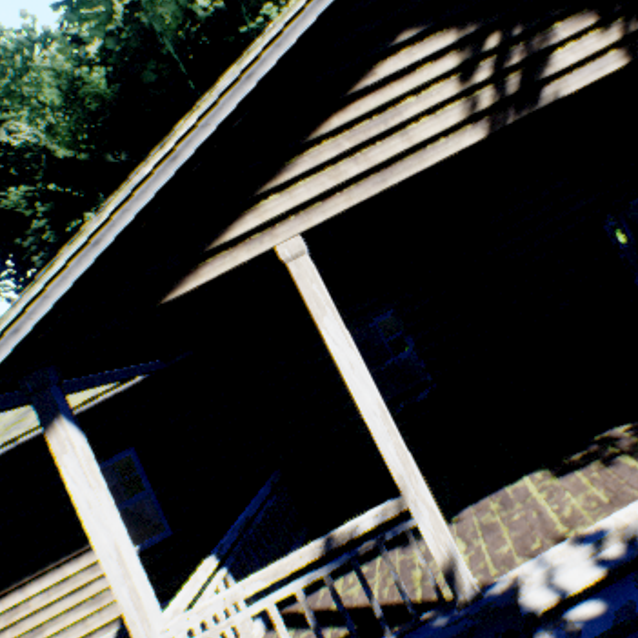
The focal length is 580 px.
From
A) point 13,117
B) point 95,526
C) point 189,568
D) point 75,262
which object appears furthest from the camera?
point 13,117

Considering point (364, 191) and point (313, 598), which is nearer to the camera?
point (364, 191)

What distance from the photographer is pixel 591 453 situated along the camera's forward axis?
21.8 ft

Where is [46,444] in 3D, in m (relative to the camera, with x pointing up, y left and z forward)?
(-1.98, 4.50, 11.00)

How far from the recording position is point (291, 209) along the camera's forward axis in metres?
5.23

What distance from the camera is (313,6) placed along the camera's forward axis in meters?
4.63

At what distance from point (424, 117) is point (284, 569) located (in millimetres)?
4111

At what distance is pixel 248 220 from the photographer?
5289 millimetres

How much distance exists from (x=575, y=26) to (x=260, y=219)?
341 cm

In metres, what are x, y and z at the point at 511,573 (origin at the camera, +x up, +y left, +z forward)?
(-2.12, -1.67, 5.14)

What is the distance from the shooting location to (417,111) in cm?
503

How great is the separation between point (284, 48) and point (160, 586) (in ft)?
30.1

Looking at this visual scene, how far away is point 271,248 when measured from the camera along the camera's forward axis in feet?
17.3

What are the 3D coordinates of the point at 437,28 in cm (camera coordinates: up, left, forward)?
(272, -109, 499)

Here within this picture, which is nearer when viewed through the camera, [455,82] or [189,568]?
[455,82]

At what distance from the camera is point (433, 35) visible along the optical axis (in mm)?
4995

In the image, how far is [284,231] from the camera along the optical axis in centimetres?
524

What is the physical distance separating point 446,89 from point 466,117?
316 millimetres

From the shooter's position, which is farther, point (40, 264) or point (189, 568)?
point (40, 264)

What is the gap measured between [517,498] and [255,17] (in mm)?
16067

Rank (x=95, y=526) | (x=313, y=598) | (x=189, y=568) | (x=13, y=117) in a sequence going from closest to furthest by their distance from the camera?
(x=95, y=526), (x=313, y=598), (x=189, y=568), (x=13, y=117)

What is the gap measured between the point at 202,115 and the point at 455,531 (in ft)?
17.1

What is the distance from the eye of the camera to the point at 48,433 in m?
5.59
